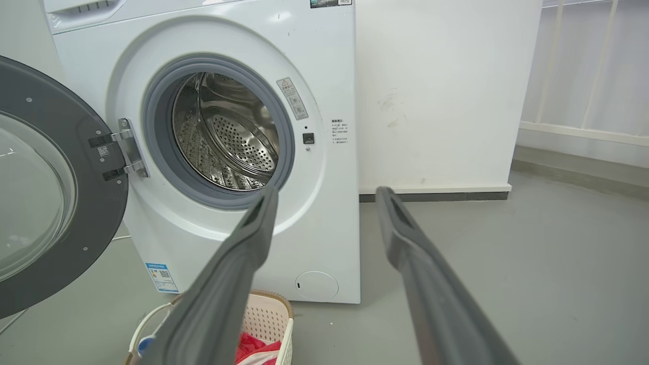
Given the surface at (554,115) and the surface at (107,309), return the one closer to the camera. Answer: The surface at (107,309)
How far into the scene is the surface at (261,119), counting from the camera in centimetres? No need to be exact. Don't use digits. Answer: Eighty-nine centimetres
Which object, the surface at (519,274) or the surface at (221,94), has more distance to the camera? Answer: The surface at (221,94)
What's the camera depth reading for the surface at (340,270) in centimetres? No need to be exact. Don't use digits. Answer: Sixty-three centimetres
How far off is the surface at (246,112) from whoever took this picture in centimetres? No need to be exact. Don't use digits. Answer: Eighty-nine centimetres
